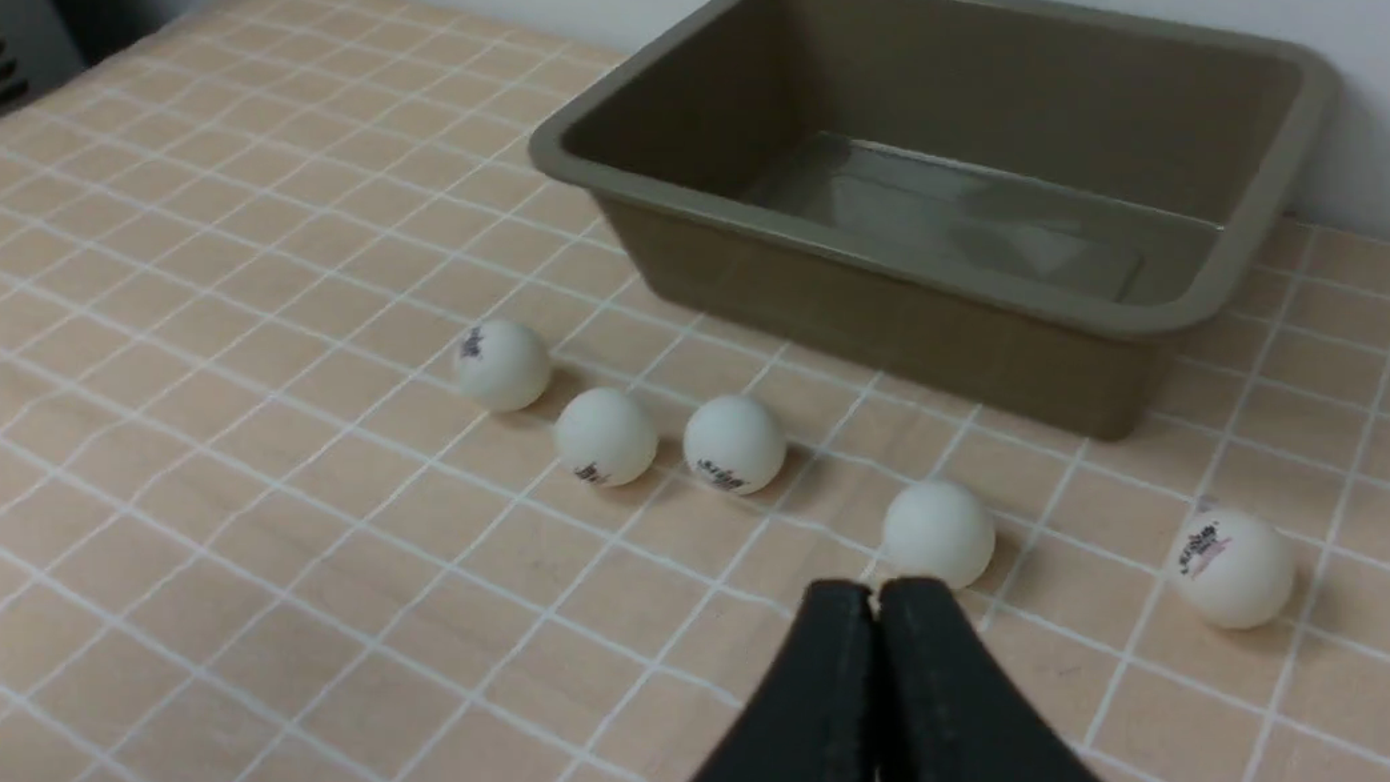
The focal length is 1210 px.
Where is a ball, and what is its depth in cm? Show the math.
Location: (938, 524)
Opposite edges: (886, 514), (994, 548)
Size in pixels = sqrt((994 - 886)^2 + (548 - 514)^2) = 113 px
Real size: about 4.0 cm
Depth = focal length * real size / size in pixels = 1210 * 4.0 / 113 = 42.8 cm
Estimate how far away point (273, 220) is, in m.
0.677
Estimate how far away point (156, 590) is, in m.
0.472
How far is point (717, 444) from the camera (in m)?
0.465
